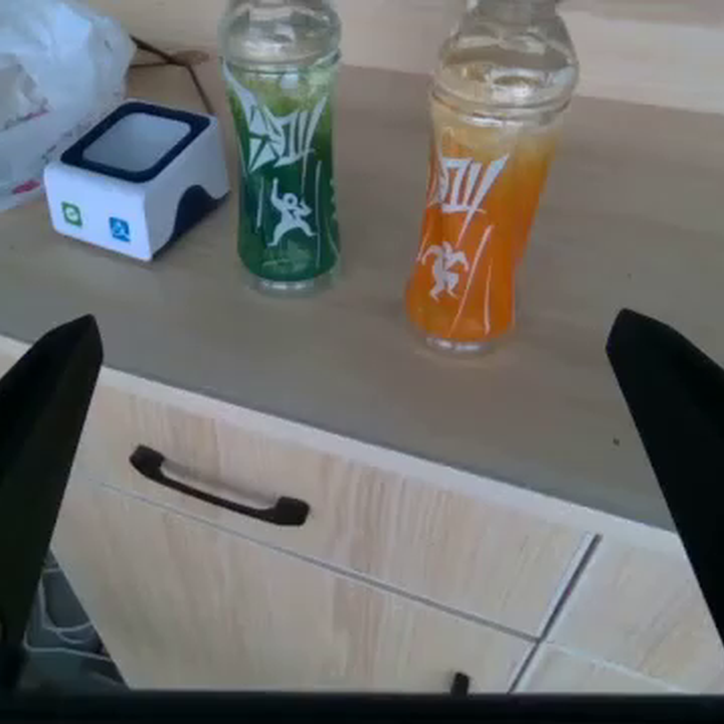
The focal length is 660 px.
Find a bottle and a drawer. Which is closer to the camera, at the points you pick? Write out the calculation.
Bottle: pixel (503, 87), depth ≈ 28.1 cm
Drawer: pixel (222, 614), depth ≈ 65.5 cm
Compare the depths: 28.1 < 65.5
Closer to the camera: bottle
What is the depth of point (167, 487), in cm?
47.3
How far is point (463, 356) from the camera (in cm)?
41.7
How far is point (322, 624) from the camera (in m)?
0.568
